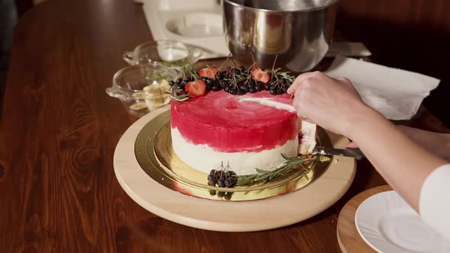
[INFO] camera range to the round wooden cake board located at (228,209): 0.987 meters
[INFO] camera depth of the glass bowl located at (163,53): 1.466 meters
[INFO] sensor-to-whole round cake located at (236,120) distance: 1.050 meters
